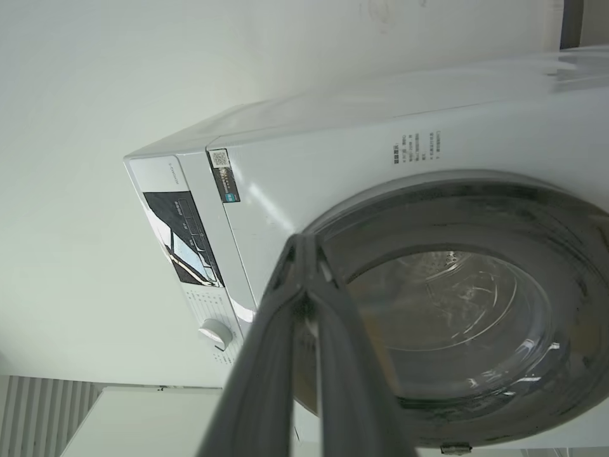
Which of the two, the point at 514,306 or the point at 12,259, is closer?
the point at 514,306

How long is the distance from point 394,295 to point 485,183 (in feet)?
0.794

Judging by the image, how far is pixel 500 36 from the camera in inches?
29.14

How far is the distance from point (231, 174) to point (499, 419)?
1.769ft

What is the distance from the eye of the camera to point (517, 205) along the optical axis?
11.67 inches

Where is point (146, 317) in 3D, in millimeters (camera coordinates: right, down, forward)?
(-692, 387, 1363)

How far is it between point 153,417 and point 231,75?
4.975 feet

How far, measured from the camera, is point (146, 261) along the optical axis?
3.970 feet

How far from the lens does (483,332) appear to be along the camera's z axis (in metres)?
0.500

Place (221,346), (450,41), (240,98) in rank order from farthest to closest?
(240,98) → (450,41) → (221,346)

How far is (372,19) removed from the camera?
75.7 cm

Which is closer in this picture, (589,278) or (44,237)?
(589,278)

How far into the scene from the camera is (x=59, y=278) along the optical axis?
4.341 feet

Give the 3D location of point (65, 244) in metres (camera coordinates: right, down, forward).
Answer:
(-0.950, 0.062, 1.220)

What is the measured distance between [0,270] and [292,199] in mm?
1678

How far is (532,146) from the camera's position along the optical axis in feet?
1.010

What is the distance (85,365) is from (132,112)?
4.616 feet

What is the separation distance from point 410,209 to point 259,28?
728 millimetres

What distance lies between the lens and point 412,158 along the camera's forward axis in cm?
32.7

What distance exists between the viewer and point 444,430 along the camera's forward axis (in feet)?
1.679

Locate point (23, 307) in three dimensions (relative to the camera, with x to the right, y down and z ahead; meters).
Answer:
(-1.352, 0.380, 1.456)

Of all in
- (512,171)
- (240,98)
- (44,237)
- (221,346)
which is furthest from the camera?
(44,237)

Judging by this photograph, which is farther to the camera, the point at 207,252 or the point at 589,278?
the point at 207,252
